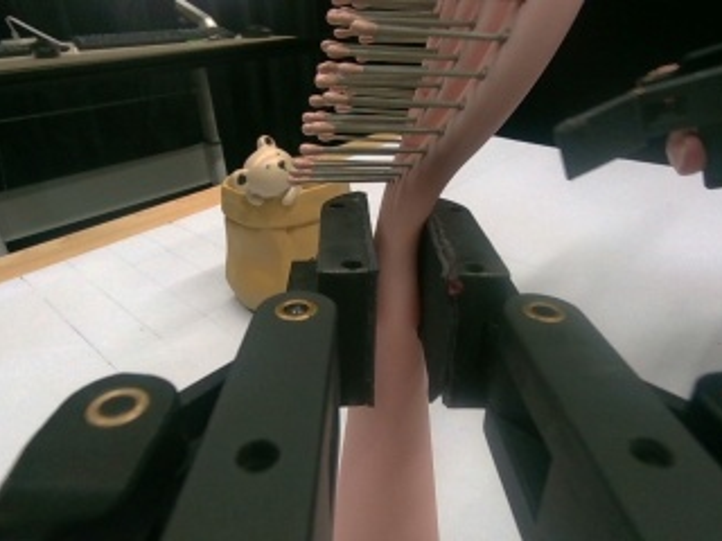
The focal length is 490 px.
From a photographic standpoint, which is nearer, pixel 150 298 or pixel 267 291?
pixel 267 291

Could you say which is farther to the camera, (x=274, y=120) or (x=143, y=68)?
(x=274, y=120)

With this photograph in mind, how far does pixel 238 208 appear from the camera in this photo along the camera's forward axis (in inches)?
10.84

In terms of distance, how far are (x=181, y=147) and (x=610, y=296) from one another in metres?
1.757

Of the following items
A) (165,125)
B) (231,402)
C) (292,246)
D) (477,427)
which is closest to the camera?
(231,402)

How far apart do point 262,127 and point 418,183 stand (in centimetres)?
208.8

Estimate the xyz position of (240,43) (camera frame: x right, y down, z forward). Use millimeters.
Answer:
(-318, -598, 1292)

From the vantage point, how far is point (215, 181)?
1.866 m

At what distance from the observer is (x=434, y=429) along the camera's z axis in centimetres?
22.1

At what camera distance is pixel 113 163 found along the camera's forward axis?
64.84 inches

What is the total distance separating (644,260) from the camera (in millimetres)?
346

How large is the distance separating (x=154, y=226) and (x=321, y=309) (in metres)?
0.419

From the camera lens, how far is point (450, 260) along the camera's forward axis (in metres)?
0.090

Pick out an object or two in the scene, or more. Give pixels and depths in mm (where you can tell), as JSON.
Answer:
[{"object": "pink handle", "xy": [398, 339], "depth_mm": 101}, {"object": "bristles", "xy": [384, 102]}]

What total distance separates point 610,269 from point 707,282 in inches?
2.32

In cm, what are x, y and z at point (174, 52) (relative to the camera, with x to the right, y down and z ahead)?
(-43.8, -51.2, 115.2)

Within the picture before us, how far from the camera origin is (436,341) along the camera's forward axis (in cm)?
9.2

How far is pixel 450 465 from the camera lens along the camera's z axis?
204 millimetres
